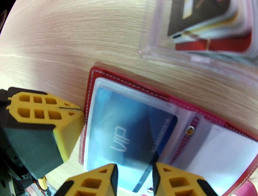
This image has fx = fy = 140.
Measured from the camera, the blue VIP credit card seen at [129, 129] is 4 in away.
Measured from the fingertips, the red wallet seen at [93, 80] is 3 in away.
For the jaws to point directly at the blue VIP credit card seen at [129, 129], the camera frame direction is up.
